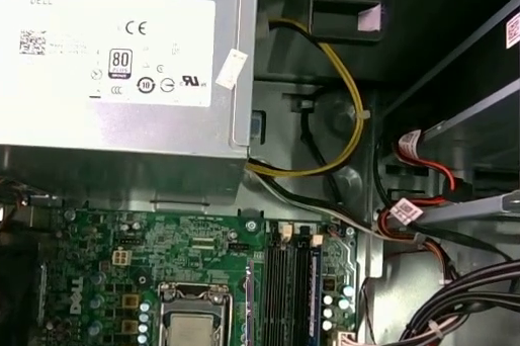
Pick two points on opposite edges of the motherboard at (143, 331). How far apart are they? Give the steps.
True size ≈ 20.9 cm
Edge pixels: (36, 327), (329, 340)
Size in the image = √((329 − 36)² + (340 − 327)²) = 293 px
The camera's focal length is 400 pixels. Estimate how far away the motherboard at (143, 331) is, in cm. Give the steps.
Distance = focal length × true size / size in the image = 400 × 20.9 / 293 = 28.5 cm
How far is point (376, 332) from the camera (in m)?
0.307
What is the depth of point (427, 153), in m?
0.264
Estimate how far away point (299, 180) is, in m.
0.308
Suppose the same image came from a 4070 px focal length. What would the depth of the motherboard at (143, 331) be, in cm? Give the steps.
Distance = focal length × true size / size in the image = 4070 × 20.9 / 293 = 290.3 cm
